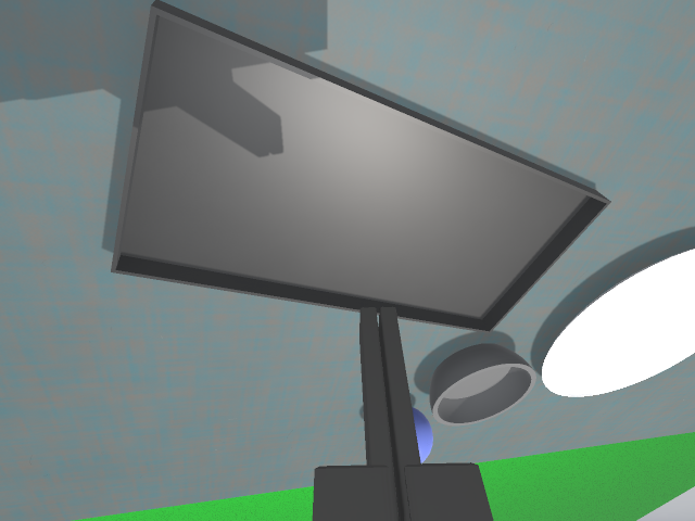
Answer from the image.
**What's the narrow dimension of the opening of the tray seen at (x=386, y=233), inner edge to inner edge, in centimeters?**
9.7

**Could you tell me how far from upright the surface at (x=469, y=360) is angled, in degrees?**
17

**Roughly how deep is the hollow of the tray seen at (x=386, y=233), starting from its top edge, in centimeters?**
1.0

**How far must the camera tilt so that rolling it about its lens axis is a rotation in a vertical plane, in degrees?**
48

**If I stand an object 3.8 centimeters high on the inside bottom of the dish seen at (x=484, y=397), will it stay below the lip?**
No

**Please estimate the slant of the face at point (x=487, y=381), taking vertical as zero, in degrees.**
90

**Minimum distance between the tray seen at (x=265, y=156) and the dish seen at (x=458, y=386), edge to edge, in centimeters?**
2.0

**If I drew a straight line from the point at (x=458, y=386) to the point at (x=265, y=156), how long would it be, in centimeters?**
22.8

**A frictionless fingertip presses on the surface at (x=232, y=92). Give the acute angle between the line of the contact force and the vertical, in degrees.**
0

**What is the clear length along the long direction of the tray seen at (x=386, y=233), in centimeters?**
20.6

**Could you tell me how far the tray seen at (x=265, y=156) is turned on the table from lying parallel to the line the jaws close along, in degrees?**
26

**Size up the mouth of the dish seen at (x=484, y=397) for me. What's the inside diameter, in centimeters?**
6.9

